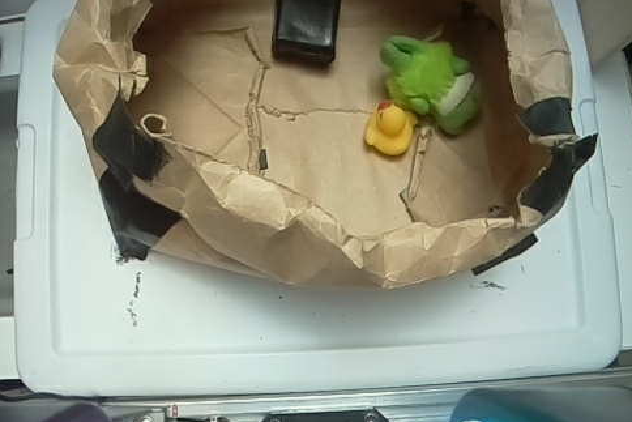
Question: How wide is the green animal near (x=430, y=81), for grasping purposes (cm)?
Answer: Approximately 5.0 cm.

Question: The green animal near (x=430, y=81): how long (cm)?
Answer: Best guess, 7.3 cm.

